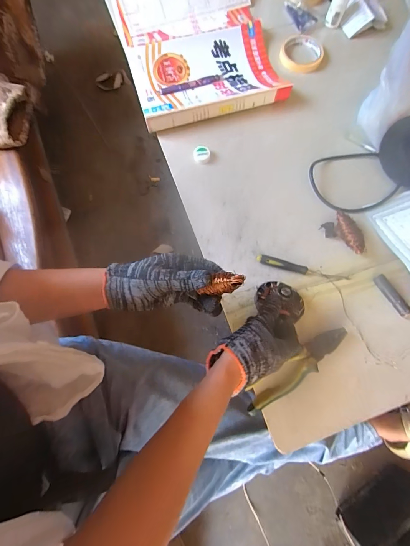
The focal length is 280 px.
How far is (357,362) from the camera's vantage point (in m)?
0.440

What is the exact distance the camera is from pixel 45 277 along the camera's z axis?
0.349 metres

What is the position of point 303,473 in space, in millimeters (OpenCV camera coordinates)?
(277, 565, 778)

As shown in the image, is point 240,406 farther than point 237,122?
No

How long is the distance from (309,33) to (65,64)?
101.1 cm

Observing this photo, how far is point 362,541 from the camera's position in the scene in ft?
2.062

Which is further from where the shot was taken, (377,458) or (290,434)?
(377,458)

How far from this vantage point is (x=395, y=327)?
448 millimetres

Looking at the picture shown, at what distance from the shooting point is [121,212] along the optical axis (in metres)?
1.029

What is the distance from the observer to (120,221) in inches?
40.93

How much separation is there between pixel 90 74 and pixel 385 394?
1.423m

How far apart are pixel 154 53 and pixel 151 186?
1.539 feet

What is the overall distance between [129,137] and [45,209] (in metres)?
0.435

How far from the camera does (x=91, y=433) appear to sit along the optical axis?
15.04 inches

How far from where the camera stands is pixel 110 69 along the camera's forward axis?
44.48 inches

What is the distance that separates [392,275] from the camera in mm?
483

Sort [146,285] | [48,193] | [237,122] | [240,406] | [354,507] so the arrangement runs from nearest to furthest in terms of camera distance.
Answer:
[146,285] < [240,406] < [237,122] < [354,507] < [48,193]

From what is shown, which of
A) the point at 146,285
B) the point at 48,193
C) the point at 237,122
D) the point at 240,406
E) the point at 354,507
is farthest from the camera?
the point at 48,193

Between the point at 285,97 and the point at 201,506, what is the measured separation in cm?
79.4

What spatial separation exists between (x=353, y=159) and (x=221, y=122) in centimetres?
27.2

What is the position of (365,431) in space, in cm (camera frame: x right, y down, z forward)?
(37.1, 36.5, 63.9)

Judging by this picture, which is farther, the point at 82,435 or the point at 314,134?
the point at 314,134

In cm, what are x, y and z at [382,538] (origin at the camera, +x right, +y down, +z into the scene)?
(39.0, 58.5, 61.0)
